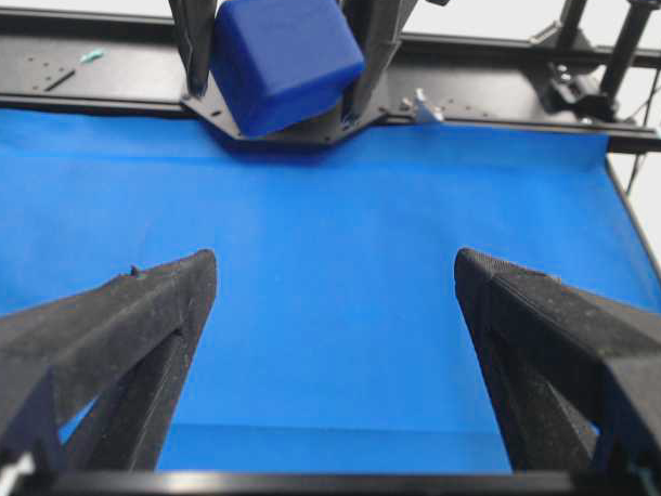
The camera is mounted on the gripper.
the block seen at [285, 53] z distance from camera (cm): 26.4
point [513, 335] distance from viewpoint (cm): 12.6
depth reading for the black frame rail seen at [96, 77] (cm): 70.6
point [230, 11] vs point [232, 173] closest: point [230, 11]
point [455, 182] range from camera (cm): 63.1
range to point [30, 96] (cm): 64.6
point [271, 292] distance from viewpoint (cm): 51.9
